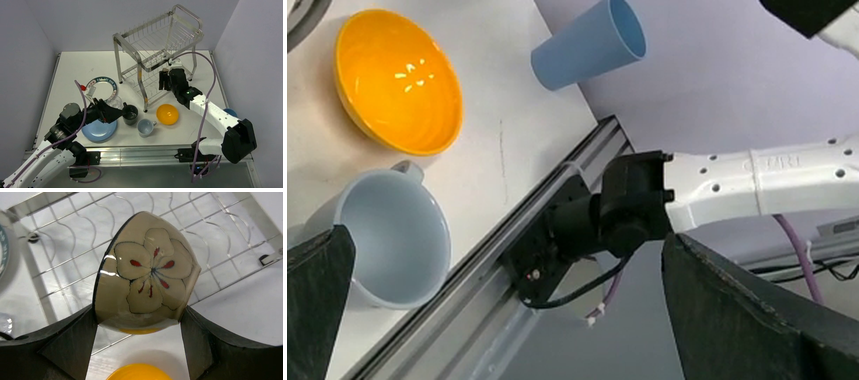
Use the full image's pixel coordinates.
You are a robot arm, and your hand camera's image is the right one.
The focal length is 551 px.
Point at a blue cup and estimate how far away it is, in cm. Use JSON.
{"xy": [587, 44], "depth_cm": 64.8}
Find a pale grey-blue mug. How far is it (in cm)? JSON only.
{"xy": [383, 245], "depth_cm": 37.6}
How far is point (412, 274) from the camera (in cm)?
35.4
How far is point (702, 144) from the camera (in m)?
0.803
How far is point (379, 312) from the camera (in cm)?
41.6
